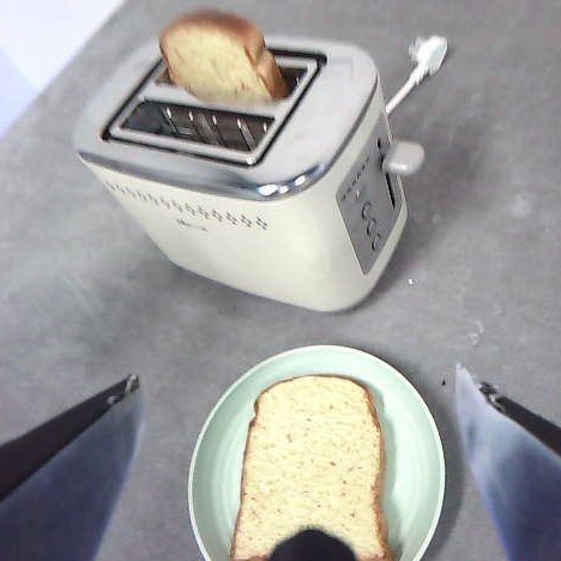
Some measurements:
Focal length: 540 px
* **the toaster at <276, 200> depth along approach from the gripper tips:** 25cm
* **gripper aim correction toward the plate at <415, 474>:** right: 8cm, down: 20cm
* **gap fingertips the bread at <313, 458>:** 30cm
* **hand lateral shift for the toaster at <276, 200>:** left: 2cm
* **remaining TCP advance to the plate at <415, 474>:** 21cm
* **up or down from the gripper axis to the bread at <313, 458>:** down
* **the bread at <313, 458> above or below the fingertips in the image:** below
